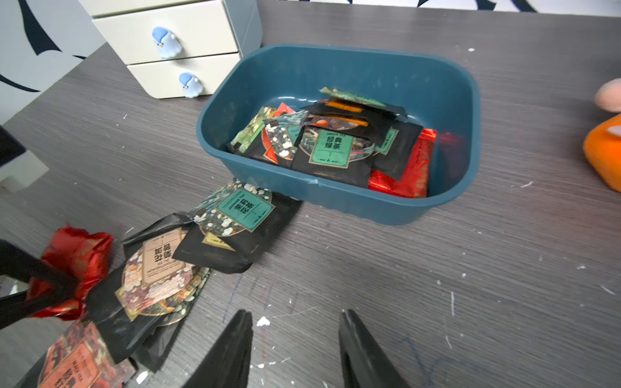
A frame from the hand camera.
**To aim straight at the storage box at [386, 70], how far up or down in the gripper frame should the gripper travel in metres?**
up: 0.096

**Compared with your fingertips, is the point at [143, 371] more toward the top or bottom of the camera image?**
bottom

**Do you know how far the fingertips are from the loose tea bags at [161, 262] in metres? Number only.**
0.168

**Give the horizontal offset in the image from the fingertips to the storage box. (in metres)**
right: 0.089

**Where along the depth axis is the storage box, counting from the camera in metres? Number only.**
0.233

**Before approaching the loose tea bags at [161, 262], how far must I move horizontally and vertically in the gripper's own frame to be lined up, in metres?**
left: 0.130 / down: 0.054

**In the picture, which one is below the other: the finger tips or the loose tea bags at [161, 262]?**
the finger tips

